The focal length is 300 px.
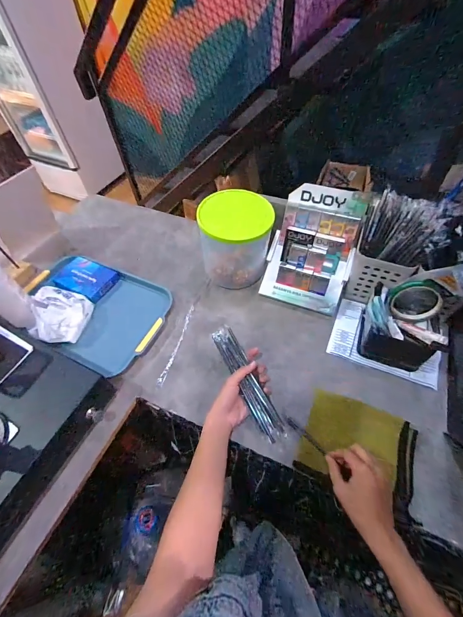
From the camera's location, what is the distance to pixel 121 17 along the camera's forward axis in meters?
1.247

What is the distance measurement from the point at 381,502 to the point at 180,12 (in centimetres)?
164.3

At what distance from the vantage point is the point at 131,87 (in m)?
1.511

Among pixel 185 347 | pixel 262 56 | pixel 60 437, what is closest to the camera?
pixel 60 437

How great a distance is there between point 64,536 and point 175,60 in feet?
5.488

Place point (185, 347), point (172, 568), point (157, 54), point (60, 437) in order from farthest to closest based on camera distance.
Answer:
point (157, 54), point (185, 347), point (60, 437), point (172, 568)

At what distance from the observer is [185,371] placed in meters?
0.606

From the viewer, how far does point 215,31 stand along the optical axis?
1134 mm

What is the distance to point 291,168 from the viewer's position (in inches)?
63.77

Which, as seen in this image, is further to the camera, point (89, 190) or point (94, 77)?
point (89, 190)

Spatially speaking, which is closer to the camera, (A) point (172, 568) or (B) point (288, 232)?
(A) point (172, 568)

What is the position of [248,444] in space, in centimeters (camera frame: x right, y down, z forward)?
(3.0, 23.7, 51.6)

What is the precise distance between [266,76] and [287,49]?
14.4 centimetres

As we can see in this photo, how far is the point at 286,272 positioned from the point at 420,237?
25.9 cm

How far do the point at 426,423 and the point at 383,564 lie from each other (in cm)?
24.3

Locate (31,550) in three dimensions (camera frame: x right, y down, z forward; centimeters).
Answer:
(-30.8, 37.3, 45.5)

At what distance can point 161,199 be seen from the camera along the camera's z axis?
1908 millimetres

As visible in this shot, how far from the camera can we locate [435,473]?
489mm

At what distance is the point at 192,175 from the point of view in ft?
5.845

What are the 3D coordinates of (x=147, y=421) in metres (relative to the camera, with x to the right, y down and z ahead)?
(-0.159, 0.212, 0.556)

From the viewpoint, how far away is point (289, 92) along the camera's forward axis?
1254 millimetres

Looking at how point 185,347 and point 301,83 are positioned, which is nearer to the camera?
point 185,347

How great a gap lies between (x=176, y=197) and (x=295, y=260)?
1428 mm
